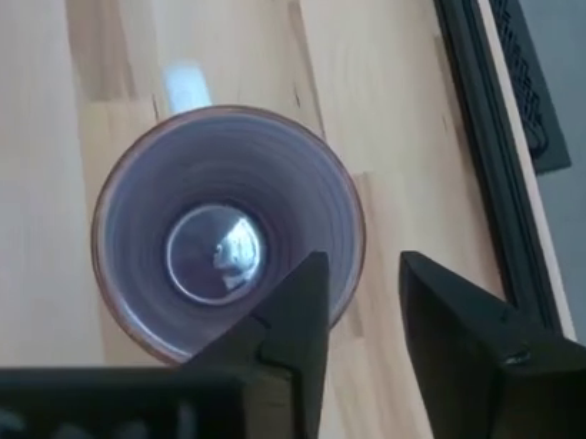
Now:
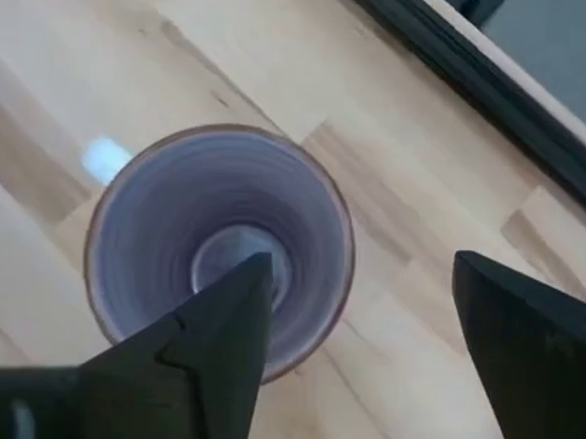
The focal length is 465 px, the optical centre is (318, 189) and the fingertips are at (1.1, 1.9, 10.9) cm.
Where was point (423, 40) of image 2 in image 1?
[490, 160]
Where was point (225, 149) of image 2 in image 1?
[286, 146]
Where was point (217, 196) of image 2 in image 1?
[248, 178]
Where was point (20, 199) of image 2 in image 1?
[76, 64]
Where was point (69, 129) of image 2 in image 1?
[159, 37]
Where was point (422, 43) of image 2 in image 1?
[487, 161]
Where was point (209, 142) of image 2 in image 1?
[281, 134]
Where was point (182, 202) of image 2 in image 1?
[219, 164]
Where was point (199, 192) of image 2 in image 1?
[238, 165]
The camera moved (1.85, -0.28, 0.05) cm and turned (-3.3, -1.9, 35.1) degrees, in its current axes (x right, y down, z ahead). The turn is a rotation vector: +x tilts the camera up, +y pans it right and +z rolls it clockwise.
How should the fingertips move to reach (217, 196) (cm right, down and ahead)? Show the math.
Same point in image 1: (248, 178)
Lens distortion: small
Without the rotation = (248, 178) rotated by (3.3, 1.9, -35.1) degrees = (261, 190)
Disparity in x = 261 - 217 = 44 px
Pixels from centre = 261 - 318 = -57 px
Depth = (focal length * move right - pixels from centre * move ahead) / disparity = (465 * 1.85 - (-57) * 0.05) / 44 = (860.25 - (-2.85)) / 44 = 863.1 / 44 = 19.6 cm
Right of the camera = (x - centre x) * depth / focal length = (217 - 318) * 19.6 / 465 = -4.3 cm
Down from the camera = (y - centre y) * depth / focal length = (196 - 189) * 19.6 / 465 = 0.3 cm
From the fingertips = (right, down, depth) - fingertips = (-4.3, 0.3, 19.6) - (1.1, 1.9, 10.9) = (-5.4, -1.6, 8.7) cm
Would closing now pinch that exact spot? no
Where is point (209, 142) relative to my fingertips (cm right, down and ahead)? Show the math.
Same point in image 1: (281, 134)
Lens distortion: small
Without the rotation = (281, 134) rotated by (3.3, 1.9, -35.1) degrees = (262, 135)
Disparity in x = 262 - 209 = 53 px
Pixels from centre = 262 - 318 = -56 px
Depth = (focal length * move right - pixels from centre * move ahead) / disparity = (465 * 1.85 - (-56) * 0.05) / 53 = (860.25 - (-2.8)) / 53 = 863.05 / 53 = 16.3 cm
Right of the camera = (x - centre x) * depth / focal length = (209 - 318) * 16.3 / 465 = -3.8 cm
Down from the camera = (y - centre y) * depth / focal length = (142 - 189) * 16.3 / 465 = -1.6 cm
From the fingertips = (right, down, depth) - fingertips = (-3.8, -1.6, 16.3) - (1.1, 1.9, 10.9) = (-4.9, -3.5, 5.4) cm
Would closing now pinch that exact spot? no
